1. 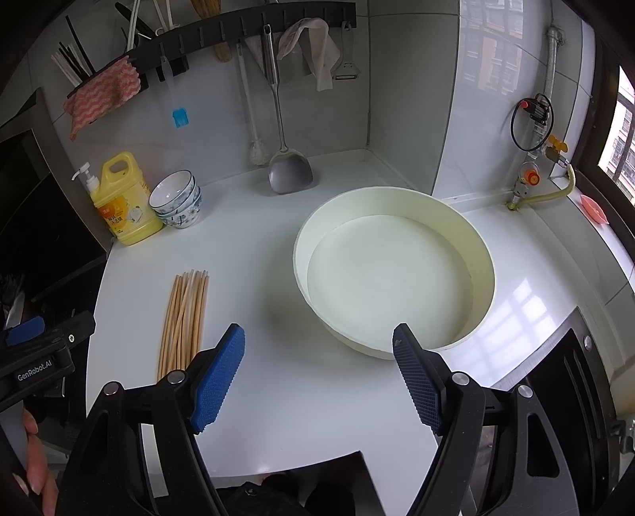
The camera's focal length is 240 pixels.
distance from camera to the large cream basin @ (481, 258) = 31.5 centimeters
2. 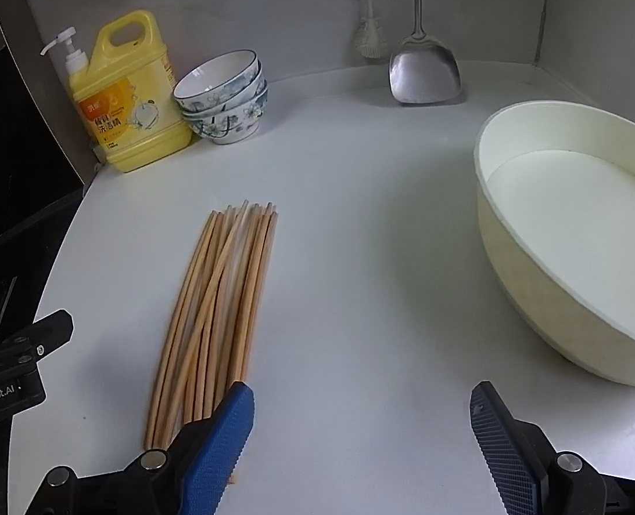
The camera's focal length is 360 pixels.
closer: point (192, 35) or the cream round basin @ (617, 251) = the cream round basin @ (617, 251)
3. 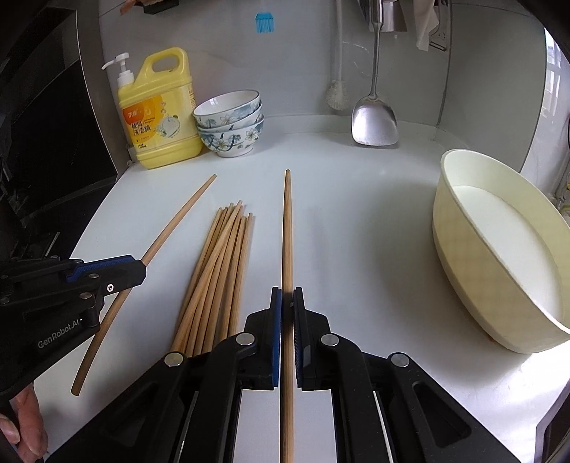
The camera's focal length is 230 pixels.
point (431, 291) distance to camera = 17.8 centimeters
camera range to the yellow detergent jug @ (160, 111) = 30.3 centimeters
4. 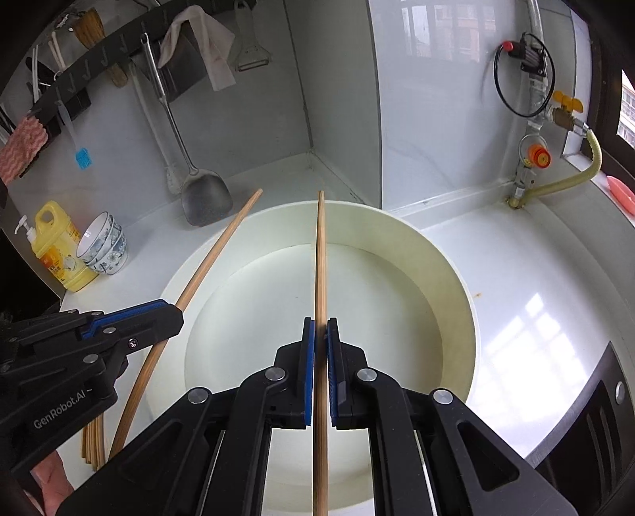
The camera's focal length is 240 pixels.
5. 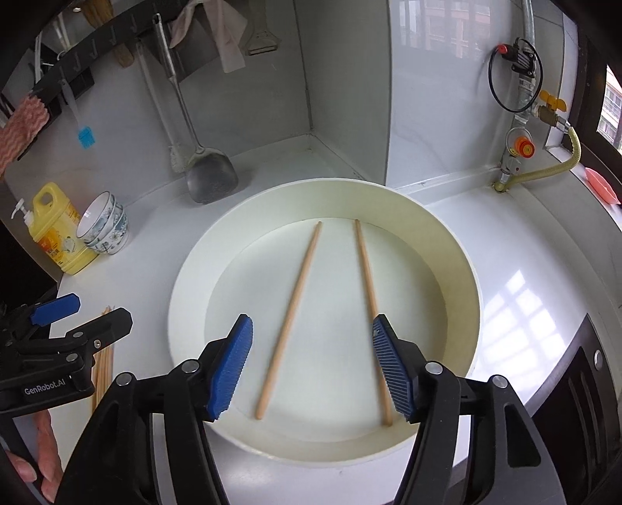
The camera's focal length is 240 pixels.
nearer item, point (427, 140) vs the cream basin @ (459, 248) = the cream basin @ (459, 248)
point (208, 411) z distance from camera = 6.1 centimeters
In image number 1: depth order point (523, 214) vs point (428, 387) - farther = point (523, 214)
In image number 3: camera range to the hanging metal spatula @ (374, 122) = 35.1 centimeters
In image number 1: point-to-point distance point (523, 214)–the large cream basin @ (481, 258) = 34.6 centimeters
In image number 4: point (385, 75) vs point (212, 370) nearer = point (385, 75)
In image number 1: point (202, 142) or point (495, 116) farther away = point (202, 142)
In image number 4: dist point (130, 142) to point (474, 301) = 61.5 centimeters
